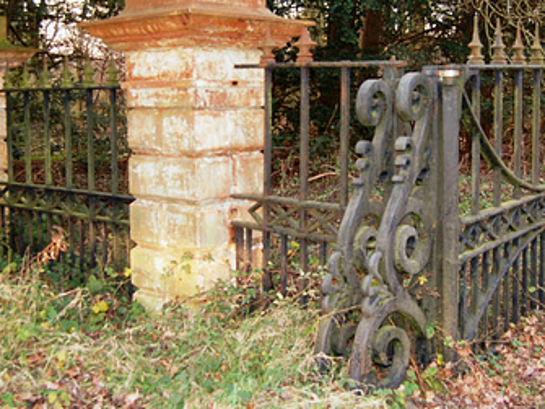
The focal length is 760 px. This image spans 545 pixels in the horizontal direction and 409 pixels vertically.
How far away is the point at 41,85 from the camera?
243 inches

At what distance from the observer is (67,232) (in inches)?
264

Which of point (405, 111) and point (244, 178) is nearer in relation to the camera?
point (405, 111)

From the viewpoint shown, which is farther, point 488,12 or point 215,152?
point 488,12

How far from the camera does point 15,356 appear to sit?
14.1 ft

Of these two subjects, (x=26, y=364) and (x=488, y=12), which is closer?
(x=26, y=364)

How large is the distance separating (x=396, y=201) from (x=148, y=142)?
1.90 metres

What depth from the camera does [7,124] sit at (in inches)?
267

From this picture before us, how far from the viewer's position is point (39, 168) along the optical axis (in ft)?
36.3

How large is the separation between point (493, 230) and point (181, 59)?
2240mm

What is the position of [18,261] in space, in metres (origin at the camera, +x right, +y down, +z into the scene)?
(-2.16, 0.48, 6.58)

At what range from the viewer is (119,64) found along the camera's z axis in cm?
1239

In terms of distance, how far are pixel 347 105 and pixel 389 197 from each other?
0.66 metres

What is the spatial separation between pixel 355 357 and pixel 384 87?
136 centimetres

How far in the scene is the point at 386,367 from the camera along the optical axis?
4129mm

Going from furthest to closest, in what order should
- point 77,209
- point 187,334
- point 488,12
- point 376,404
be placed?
point 488,12
point 77,209
point 187,334
point 376,404

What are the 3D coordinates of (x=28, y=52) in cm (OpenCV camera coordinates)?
(-227, -141, 706)

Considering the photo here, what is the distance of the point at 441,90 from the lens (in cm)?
414

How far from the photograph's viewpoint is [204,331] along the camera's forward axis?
442cm

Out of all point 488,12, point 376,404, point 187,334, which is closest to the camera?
point 376,404

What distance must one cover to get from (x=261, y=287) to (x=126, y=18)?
191 centimetres

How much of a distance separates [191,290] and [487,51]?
326 inches

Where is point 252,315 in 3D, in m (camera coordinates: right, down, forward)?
(-0.12, 0.69, 4.84)
